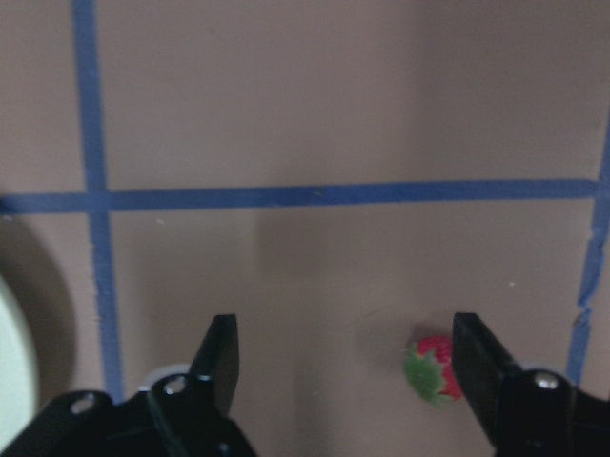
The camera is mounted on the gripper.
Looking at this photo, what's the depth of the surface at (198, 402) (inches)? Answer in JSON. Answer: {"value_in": 3.9}
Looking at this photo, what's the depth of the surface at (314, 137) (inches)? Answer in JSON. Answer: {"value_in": 8.0}
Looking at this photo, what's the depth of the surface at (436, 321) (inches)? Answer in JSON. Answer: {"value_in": 8.9}
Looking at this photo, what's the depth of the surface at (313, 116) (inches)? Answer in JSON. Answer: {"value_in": 7.9}
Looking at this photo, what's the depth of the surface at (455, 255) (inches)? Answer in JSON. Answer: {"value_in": 8.6}
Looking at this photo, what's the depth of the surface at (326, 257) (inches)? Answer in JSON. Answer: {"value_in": 8.5}
